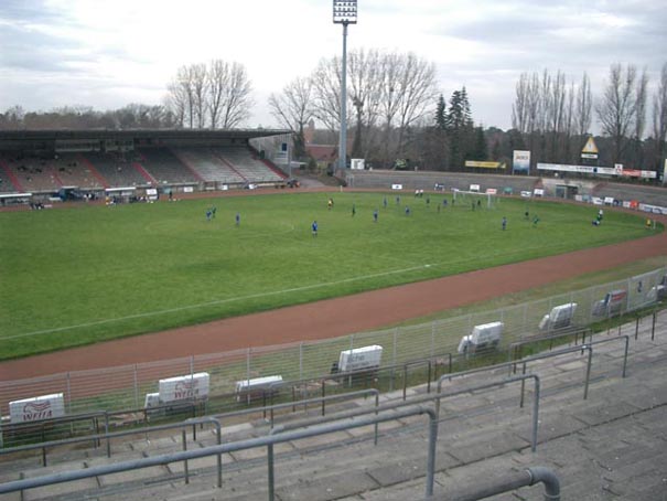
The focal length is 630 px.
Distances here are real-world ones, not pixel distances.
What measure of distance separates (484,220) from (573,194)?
96.4 feet

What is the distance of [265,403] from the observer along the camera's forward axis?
14.8 m

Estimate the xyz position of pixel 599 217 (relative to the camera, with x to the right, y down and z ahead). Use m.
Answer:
(22.71, -2.78, 53.91)

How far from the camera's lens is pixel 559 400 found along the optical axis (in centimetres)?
1038

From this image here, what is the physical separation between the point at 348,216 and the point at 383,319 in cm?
3086

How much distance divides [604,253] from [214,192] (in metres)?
48.4

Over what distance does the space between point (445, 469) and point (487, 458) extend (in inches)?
28.2

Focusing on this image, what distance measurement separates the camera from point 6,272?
31875 mm

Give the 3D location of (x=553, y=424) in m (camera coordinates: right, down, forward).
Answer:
(3.24, 2.55, 9.26)

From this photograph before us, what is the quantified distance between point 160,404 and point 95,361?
21.2 feet

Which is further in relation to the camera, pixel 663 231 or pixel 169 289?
pixel 663 231

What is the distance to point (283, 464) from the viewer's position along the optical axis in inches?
317

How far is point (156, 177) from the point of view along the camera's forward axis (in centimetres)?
7631

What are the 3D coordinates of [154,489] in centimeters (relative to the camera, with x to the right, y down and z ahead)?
(-216, 289, 763)

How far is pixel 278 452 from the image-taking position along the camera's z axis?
28.3ft

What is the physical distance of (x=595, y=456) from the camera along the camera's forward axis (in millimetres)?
8227

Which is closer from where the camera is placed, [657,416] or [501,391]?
[657,416]

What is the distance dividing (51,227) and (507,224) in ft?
118

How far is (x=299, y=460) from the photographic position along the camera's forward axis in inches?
323

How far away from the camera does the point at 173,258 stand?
35.9m

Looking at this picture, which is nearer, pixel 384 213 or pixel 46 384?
pixel 46 384

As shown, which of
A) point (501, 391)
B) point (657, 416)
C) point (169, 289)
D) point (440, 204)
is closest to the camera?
point (657, 416)

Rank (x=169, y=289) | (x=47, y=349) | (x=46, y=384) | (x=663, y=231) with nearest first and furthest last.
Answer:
(x=46, y=384)
(x=47, y=349)
(x=169, y=289)
(x=663, y=231)
